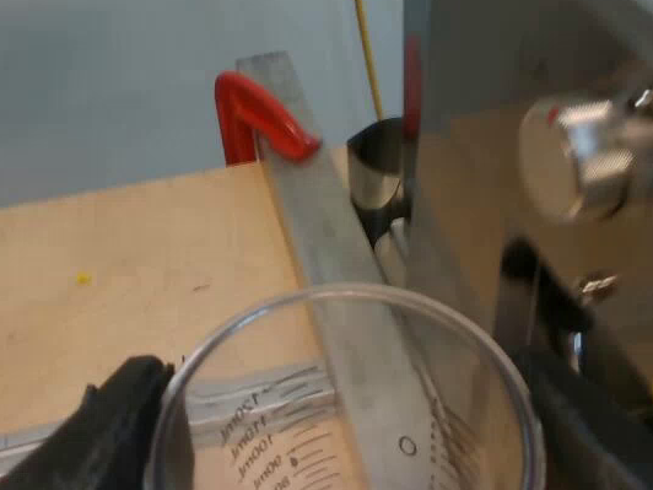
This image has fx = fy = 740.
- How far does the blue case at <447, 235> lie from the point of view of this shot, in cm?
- Not found.
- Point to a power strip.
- No power strip in view.
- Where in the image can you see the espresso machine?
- <475, 54>
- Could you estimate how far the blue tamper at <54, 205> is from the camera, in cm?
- Not visible.
